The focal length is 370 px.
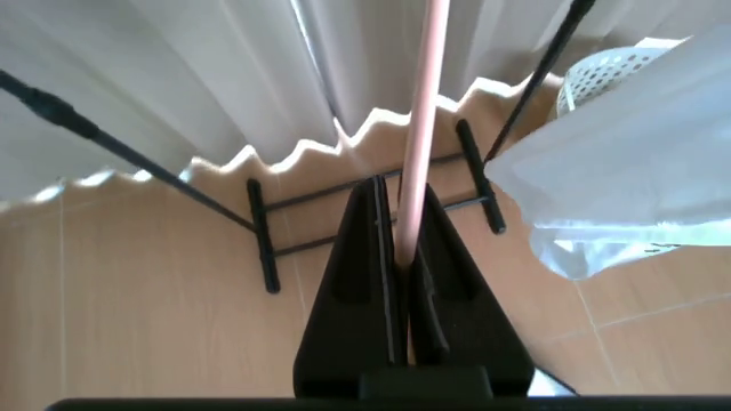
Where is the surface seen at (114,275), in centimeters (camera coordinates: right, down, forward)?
(-85.2, 23.9, 126.5)

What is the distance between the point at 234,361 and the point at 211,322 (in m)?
0.145

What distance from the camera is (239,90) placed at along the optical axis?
0.917 meters

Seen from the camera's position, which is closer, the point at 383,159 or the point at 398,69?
the point at 398,69

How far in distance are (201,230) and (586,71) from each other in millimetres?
1282

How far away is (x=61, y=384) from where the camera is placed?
1172 millimetres

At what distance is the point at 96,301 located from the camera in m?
1.244

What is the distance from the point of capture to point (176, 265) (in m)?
1.248

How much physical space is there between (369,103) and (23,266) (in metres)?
1.359

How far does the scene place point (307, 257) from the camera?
1204mm

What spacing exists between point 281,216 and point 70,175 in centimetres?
72.8

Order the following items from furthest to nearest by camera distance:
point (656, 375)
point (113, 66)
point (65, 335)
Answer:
1. point (65, 335)
2. point (656, 375)
3. point (113, 66)

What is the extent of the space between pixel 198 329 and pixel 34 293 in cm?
63.1

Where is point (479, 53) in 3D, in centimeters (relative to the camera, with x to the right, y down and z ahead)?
(32.3, -42.5, 102.2)

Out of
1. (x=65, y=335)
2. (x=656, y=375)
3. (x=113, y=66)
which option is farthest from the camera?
(x=65, y=335)

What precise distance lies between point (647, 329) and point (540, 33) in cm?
87.6

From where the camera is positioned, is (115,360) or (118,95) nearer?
(118,95)

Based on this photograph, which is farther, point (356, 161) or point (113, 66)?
point (356, 161)

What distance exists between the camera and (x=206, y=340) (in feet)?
3.818

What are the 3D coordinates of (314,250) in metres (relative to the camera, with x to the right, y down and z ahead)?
(-0.156, 0.144, 1.208)

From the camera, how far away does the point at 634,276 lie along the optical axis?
1077mm

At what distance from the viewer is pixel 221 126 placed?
107.2 cm

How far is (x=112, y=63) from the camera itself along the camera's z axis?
74.6 cm
